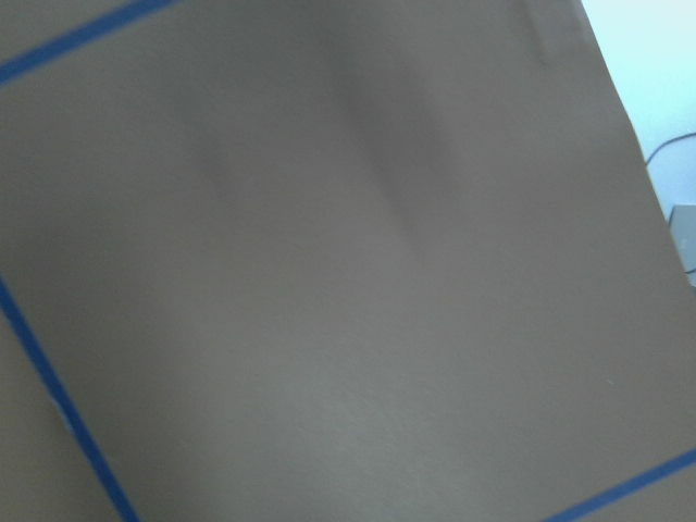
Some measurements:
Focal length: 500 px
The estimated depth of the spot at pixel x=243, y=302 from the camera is 320 millimetres.
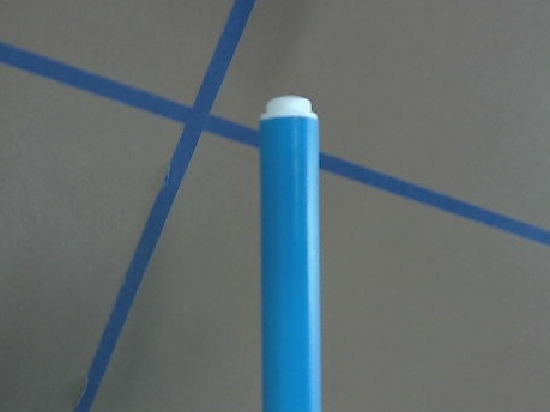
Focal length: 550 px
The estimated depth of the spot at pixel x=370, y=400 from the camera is 417 millimetres.
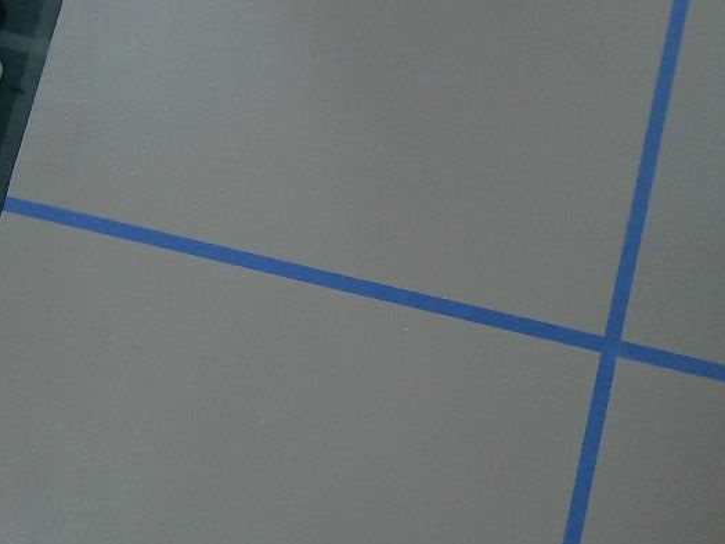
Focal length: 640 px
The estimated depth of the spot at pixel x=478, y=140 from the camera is 415 millimetres.
